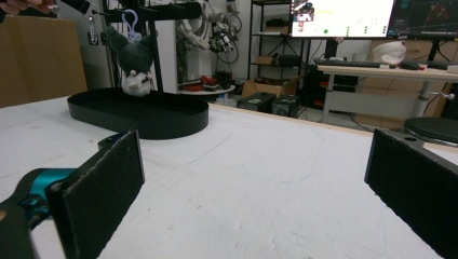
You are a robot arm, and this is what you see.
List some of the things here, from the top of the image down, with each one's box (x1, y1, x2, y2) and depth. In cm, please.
1. computer monitor: [289, 0, 394, 39], 154.8 cm
2. computer monitor: [387, 0, 458, 41], 135.0 cm
3. brown cardboard box: [0, 16, 86, 107], 168.5 cm
4. black plush keychain: [106, 26, 153, 97], 43.4 cm
5. brown cardboard box: [265, 26, 288, 36], 291.3 cm
6. white helmet: [373, 41, 406, 65], 143.6 cm
7. brown cardboard box: [255, 56, 275, 65], 309.7 cm
8. black keyboard: [314, 58, 396, 68], 144.8 cm
9. black keyboard: [406, 59, 458, 70], 128.6 cm
10. white desk: [318, 66, 458, 123], 166.5 cm
11. brown cardboard box: [242, 76, 304, 97], 261.8 cm
12. white desk: [178, 85, 235, 96], 301.4 cm
13. black storage case: [237, 93, 277, 113], 166.8 cm
14. black storage case: [272, 95, 299, 118], 171.6 cm
15. white desk: [0, 98, 439, 259], 24.6 cm
16. black stool: [404, 118, 458, 147], 92.9 cm

